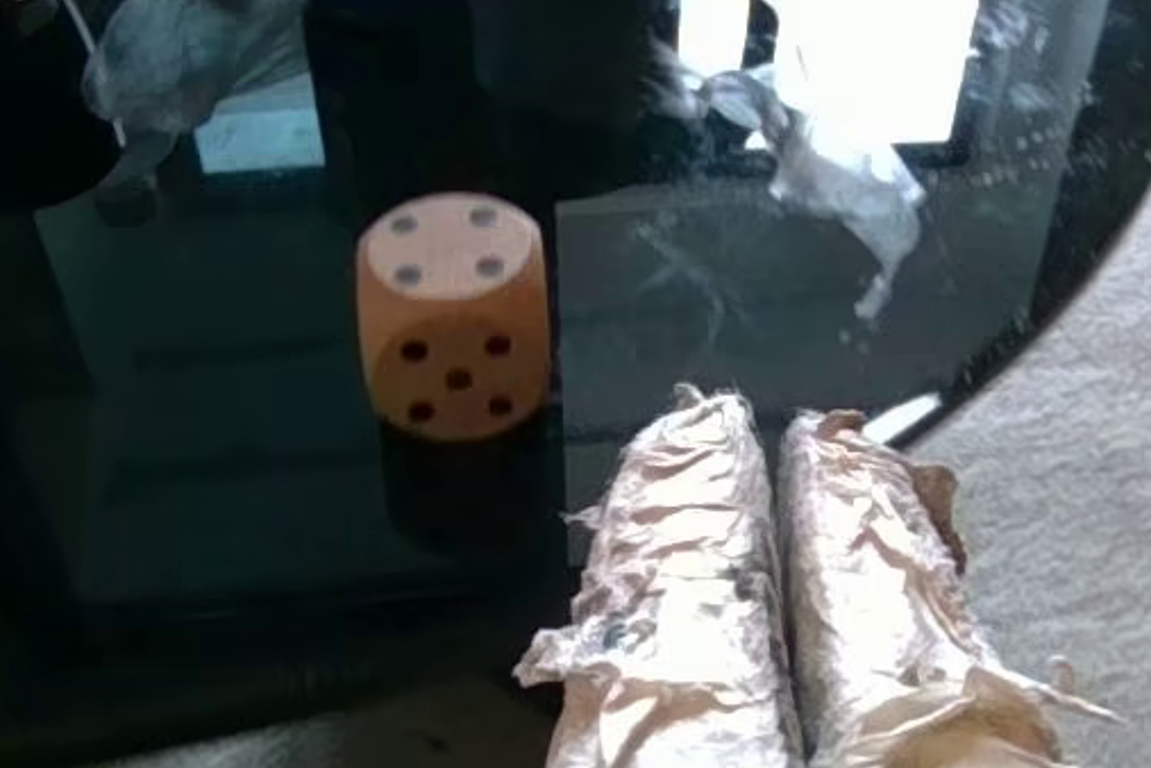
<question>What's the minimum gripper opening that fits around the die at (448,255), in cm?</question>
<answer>About 5.0 centimeters.</answer>
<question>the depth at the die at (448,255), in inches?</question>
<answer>About 15.1 inches.</answer>
